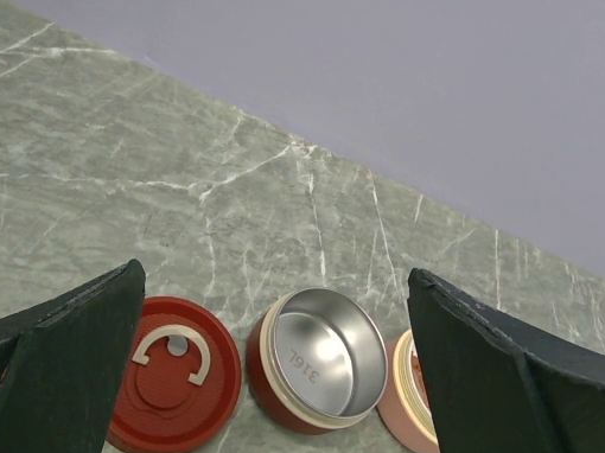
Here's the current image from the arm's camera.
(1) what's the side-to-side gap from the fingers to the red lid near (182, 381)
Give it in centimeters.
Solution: 8 centimeters left
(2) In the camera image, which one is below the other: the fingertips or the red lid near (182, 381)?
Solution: the red lid near (182, 381)
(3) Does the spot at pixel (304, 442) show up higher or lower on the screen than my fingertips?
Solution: lower
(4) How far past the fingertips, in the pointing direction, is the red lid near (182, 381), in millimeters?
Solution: ~44 millimeters
